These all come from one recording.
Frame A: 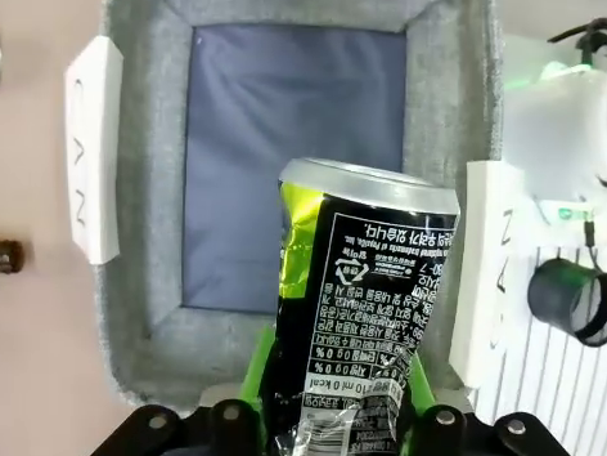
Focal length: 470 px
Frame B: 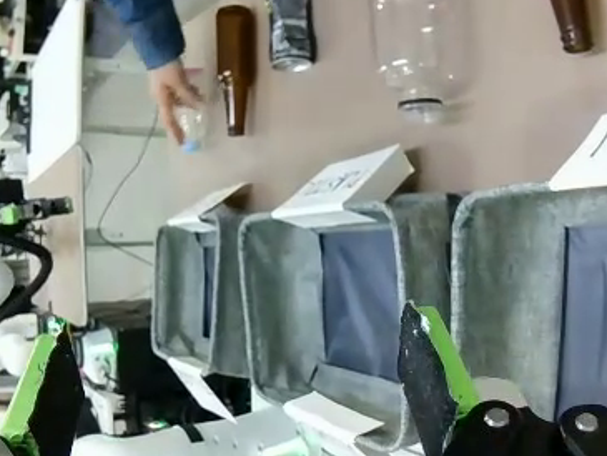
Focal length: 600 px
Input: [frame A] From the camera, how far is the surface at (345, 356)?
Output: 11.0 cm
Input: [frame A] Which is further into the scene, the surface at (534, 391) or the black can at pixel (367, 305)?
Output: the surface at (534, 391)
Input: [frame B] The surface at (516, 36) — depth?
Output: 48.9 cm
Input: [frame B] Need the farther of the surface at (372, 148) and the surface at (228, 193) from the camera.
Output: the surface at (228, 193)
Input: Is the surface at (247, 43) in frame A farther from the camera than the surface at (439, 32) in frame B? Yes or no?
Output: no
